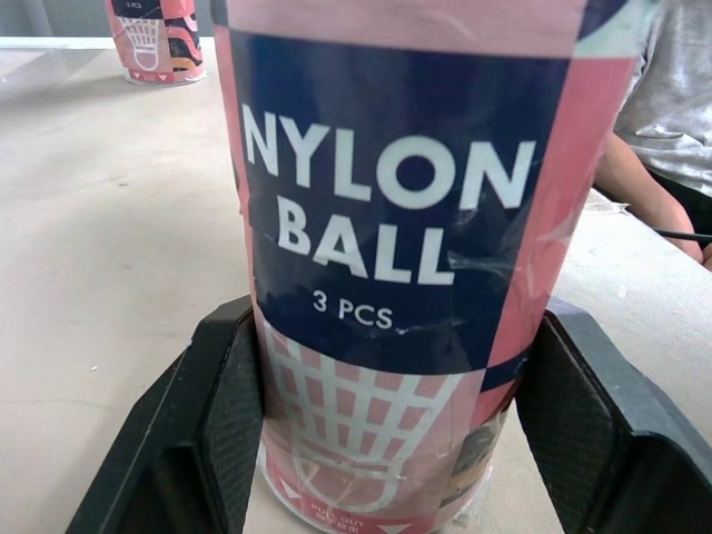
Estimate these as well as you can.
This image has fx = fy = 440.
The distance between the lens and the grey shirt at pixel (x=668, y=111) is 82.7 centimeters.
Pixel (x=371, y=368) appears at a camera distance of 6.4 centimeters.
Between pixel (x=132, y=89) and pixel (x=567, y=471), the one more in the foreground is pixel (x=567, y=471).
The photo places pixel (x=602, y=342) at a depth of 6.9 centimeters.
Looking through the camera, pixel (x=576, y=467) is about 6.6 centimeters away.
